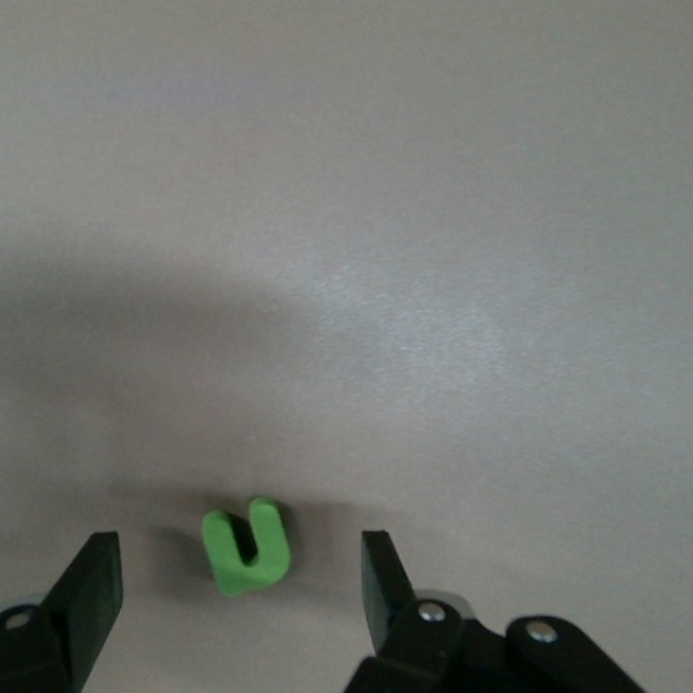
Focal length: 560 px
end effector approach distance the small green letter seen at (246, 547)	0.007 m
